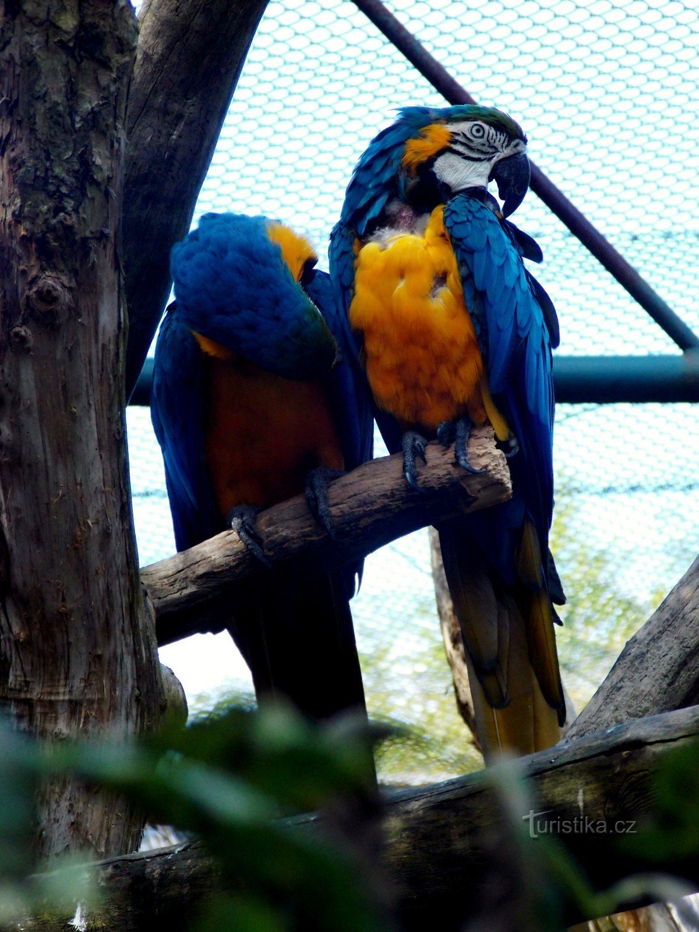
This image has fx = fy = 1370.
How long would a straight line from the spot at column 694, row 56 to the blue and gold macaw near column 465, row 377 be, in feet?
I get 2.0 feet.
Camera-to-blue and gold macaw near column 465, row 377 range, in feet?
The blue and gold macaw near column 465, row 377 sits about 5.2 feet away.
Let me know the depth of the spot at column 341, row 239. Answer in feet.
Close to 5.5 feet.
How far apart are the spot at column 202, row 122 and the spot at column 161, row 796 in real space, point to point, in feet?
Somewhere around 3.3 feet.
Which one's further back, the spot at column 202, row 122 or the spot at column 694, row 56?
That's the spot at column 694, row 56.
The spot at column 161, row 796 is less than 1 foot from camera, true?
No.
